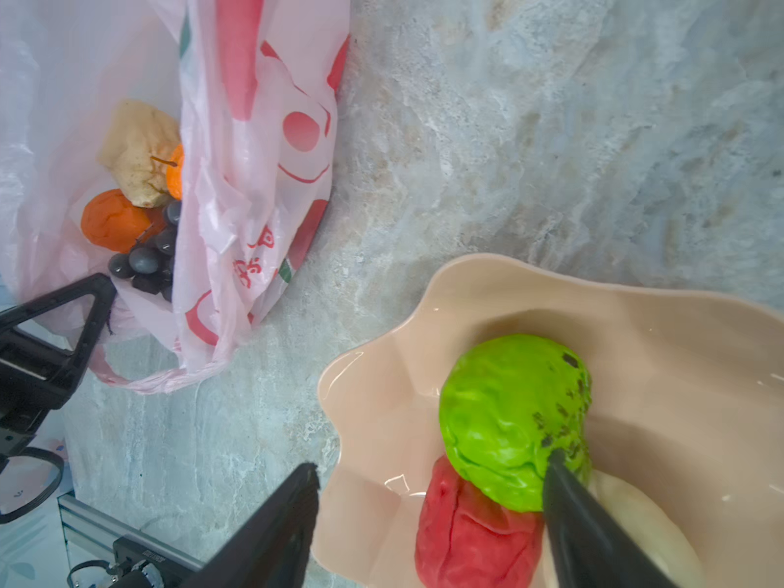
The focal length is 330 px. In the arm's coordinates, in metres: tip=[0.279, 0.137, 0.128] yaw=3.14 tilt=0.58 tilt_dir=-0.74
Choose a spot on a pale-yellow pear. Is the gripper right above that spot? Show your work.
Pale-yellow pear: pixel (138, 147)
Where the gripper would land: (474, 417)
Error right in the picture ≈ -0.278 m
Error up in the picture ≈ 0.144 m
Picture right, in the arm's axes = (cos(yaw), sin(yaw)) = (cos(3.14), sin(3.14)) = (-1.000, 0.002)
Picture up, in the arm's axes = (-sin(yaw), cos(yaw)) = (-0.002, -1.000)
Move = error right · picture right + error up · picture up = -0.278 · (-1.000, 0.002) + 0.144 · (-0.002, -1.000) = (0.278, -0.145) m
New position = tip + move = (0.279, 0.137) + (0.278, -0.145) = (0.557, -0.008) m
Length of the move = √(0.278² + (-0.145)²) = 0.314 m
Lined up (within 0.02 m)? 0.314 ≥ 0.02, so no
